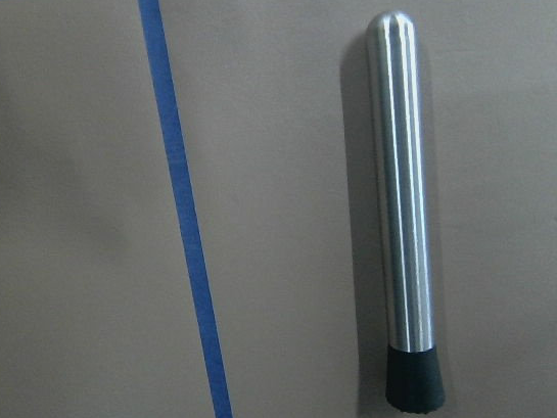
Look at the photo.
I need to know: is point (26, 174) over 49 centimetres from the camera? no
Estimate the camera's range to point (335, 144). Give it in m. 0.252 metres
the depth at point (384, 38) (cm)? 22.9 centimetres
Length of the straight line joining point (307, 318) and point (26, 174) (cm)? 16.7 centimetres
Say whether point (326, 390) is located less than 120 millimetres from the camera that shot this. no
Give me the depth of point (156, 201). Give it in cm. 24.7 centimetres
